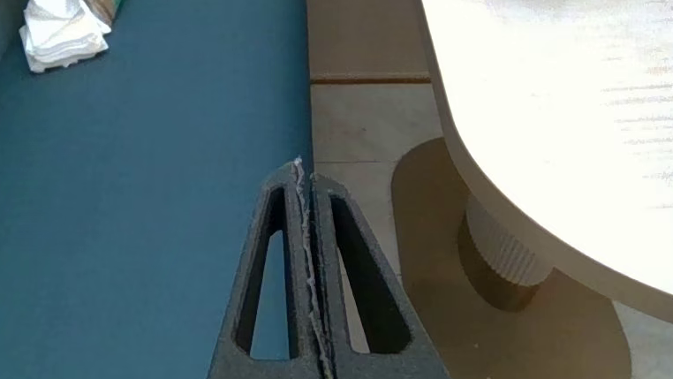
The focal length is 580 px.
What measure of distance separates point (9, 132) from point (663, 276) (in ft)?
2.456

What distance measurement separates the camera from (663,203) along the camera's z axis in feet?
1.111

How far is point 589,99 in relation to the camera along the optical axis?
39.9cm

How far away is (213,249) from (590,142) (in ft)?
1.274

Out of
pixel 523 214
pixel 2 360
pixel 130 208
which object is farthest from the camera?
pixel 130 208

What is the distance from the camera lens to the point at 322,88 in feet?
5.102

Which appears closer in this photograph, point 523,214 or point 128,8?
point 523,214

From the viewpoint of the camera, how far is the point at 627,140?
37.5 centimetres

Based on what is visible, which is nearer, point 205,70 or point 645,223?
point 645,223

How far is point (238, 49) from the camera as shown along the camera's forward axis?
2.922 feet

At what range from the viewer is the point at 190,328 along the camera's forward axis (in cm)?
55.0

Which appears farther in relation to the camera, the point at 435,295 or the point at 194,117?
the point at 435,295

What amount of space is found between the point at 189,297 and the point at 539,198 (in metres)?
0.369

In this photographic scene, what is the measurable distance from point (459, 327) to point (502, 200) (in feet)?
2.588

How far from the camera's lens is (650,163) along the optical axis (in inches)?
14.20

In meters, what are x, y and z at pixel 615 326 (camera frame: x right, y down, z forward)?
(0.488, 0.245, 1.106)

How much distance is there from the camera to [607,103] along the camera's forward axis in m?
0.397

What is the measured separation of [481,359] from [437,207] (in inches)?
13.80

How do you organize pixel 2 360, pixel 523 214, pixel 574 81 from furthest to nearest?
pixel 2 360 > pixel 574 81 > pixel 523 214

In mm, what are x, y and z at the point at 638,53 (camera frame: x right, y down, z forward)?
(207, -94, 441)

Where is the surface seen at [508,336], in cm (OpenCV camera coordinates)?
(29.7, 26.0, 107.2)

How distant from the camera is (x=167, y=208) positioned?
65.5cm

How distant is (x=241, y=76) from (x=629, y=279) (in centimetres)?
64.4
